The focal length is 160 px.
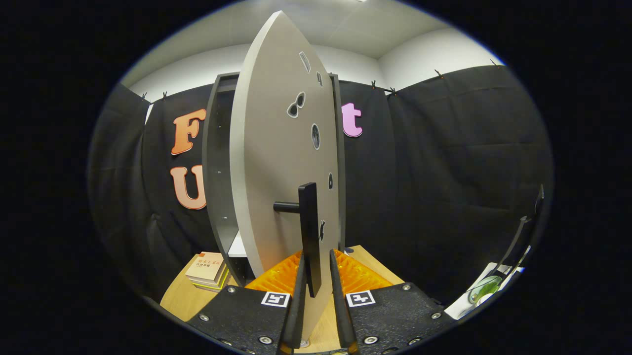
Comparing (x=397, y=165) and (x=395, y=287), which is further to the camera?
(x=397, y=165)

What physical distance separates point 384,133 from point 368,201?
56.0 cm

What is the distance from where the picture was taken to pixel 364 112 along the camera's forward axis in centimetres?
98.3

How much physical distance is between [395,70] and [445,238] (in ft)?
5.20

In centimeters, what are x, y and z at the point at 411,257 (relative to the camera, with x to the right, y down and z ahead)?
(67.7, 62.5, 94.9)

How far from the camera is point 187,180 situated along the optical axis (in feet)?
2.20

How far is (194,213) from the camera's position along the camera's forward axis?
707 mm

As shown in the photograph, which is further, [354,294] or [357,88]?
[357,88]

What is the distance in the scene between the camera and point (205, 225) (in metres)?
0.72

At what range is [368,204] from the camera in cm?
104.5

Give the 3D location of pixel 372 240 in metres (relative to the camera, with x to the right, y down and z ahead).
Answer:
(0.379, 0.476, 1.083)

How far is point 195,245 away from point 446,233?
5.039 feet

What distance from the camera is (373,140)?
1.01m

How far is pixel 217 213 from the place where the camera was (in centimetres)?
37.9

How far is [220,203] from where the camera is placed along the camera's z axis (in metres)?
0.41

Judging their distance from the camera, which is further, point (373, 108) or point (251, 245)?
point (373, 108)

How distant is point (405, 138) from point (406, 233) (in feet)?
2.62

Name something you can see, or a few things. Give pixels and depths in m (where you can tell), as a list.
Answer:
- half-open door [276, 162]
- cabinet [219, 162]: 0.418 m
- bench [179, 299]
